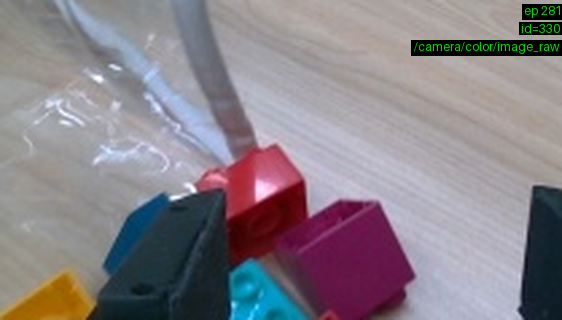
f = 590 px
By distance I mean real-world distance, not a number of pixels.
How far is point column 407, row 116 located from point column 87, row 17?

165 mm

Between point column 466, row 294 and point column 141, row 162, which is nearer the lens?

point column 466, row 294

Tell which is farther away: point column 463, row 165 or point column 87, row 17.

point column 87, row 17

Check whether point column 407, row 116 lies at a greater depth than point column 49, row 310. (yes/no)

yes

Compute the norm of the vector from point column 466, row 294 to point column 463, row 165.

55 mm

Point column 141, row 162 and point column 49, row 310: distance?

74 mm

